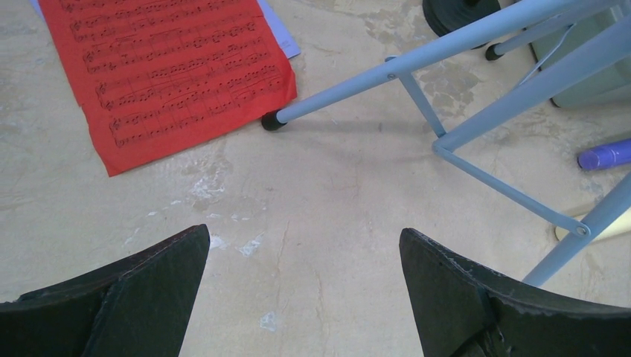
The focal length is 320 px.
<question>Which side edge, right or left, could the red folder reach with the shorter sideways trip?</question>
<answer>left</answer>
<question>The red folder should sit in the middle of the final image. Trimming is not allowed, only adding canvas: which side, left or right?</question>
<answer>left</answer>
